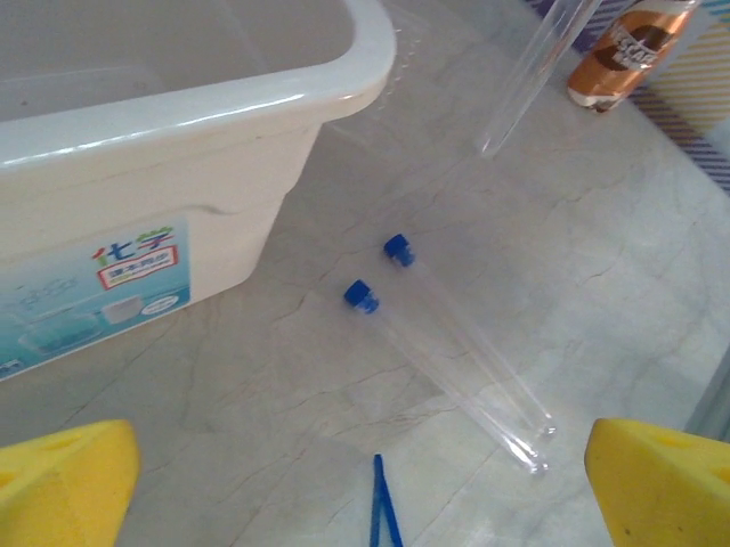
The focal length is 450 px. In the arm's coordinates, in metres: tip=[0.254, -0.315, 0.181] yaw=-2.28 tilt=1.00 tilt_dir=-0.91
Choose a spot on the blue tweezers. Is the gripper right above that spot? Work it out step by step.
Blue tweezers: pixel (381, 496)
Where the gripper would land: (266, 494)
Gap right in the picture ≈ 0.062 m
Gap up in the picture ≈ 0.000 m
Picture right, in the arm's axes = (cos(yaw), sin(yaw)) = (cos(-2.28), sin(-2.28)) = (-0.651, -0.759)
Picture up, in the arm's axes = (-sin(yaw), cos(yaw)) = (0.759, -0.651)
Move = gap right · picture right + gap up · picture up = 0.062 · (-0.651, -0.759) + 0.000 · (0.759, -0.651) = (-0.040, -0.047) m
Target = tip + move = (0.254, -0.315) + (-0.040, -0.047) = (0.214, -0.362) m
Length of the move = √((-0.040)² + (-0.047)²) = 0.062 m
Lined up (within 0.02 m)? 0.062 ≥ 0.02, so no
